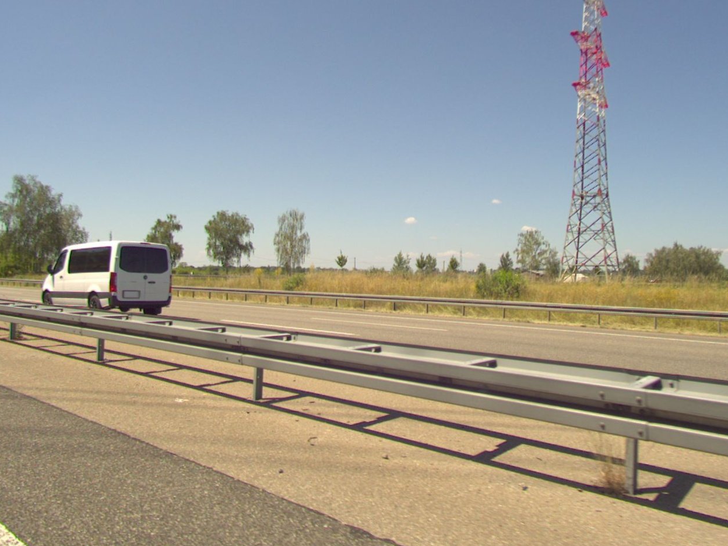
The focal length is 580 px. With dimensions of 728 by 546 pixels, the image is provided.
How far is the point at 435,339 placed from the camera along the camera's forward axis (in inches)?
563

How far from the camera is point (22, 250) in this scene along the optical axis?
8017cm

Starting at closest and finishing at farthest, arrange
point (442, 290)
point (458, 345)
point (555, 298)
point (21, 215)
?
point (458, 345)
point (555, 298)
point (442, 290)
point (21, 215)

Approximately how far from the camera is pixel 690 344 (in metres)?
15.2

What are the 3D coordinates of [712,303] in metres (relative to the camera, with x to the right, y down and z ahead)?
(13.61, 1.17, 22.53)

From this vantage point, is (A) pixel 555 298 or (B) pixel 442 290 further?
(B) pixel 442 290

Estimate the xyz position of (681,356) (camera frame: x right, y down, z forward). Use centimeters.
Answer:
(681, 173, 1243)

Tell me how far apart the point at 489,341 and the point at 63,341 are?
943cm

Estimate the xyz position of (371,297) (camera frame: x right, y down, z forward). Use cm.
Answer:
(40, 118, 2899)

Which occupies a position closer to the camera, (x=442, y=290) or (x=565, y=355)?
(x=565, y=355)

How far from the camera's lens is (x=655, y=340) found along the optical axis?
53.4ft

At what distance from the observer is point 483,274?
2888 centimetres

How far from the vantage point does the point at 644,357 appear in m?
11.6

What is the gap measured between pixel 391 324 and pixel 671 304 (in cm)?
1223

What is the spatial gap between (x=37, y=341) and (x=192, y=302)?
4.36 metres

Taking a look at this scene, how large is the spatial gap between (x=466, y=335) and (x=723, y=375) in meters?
7.41

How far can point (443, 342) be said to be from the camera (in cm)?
1372

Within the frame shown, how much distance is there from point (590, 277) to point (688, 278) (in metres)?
3.99

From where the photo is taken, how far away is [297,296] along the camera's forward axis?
32764 millimetres

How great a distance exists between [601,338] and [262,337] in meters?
9.74

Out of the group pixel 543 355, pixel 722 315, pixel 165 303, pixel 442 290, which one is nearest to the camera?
pixel 543 355

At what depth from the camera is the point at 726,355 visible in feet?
42.0

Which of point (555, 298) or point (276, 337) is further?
point (555, 298)
